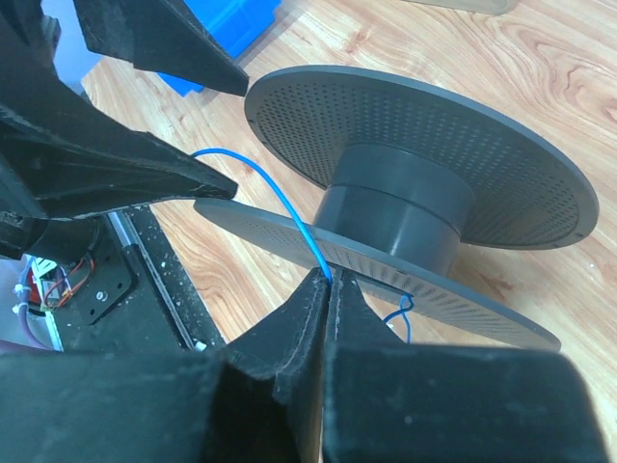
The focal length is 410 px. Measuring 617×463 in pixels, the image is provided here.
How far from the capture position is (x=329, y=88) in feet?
0.55

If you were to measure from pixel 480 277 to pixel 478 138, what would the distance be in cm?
17.0

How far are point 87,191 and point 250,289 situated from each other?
21.9 centimetres

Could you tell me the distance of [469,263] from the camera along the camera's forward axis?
0.989ft

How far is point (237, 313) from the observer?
1.239 feet

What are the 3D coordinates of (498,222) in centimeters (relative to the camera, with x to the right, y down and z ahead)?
(10.0, -0.5, 20.9)

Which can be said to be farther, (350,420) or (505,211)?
(505,211)

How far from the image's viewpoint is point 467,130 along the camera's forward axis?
15.3cm

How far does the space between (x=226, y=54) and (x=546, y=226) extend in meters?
0.18

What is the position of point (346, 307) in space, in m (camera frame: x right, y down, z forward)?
(0.010, 0.019, 0.102)

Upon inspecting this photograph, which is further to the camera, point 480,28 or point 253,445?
point 480,28

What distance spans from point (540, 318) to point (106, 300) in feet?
1.31

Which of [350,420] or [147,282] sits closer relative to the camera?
[350,420]

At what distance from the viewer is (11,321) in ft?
1.63

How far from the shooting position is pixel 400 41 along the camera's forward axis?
0.40 meters

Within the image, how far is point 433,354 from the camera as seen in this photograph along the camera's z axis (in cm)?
3.2

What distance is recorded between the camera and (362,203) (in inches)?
7.55

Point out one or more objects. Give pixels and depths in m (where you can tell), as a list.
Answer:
- hub (400, 198): 0.186 m
- spool (440, 124): 0.156 m
- blue cable (290, 210)
